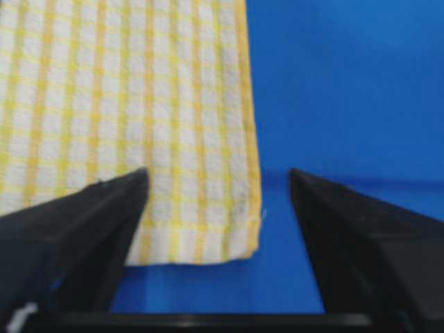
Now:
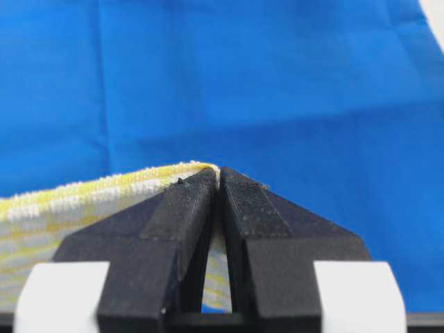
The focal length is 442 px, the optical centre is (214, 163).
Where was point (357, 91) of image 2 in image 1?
out of view
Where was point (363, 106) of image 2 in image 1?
out of view
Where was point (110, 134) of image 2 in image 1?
out of view
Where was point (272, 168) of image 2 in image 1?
out of view
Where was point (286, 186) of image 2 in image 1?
out of view
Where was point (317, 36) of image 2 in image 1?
out of view
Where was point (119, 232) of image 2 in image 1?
on the gripper
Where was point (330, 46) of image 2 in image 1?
out of view
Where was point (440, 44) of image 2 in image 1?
out of view
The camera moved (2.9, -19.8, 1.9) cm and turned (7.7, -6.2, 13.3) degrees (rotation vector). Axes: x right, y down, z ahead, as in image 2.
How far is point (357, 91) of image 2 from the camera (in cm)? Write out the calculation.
In image 1: out of view, so can't triangulate
Depth ≈ 36.2 cm
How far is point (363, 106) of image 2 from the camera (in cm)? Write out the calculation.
In image 1: out of view, so can't triangulate
Depth ≈ 35.5 cm
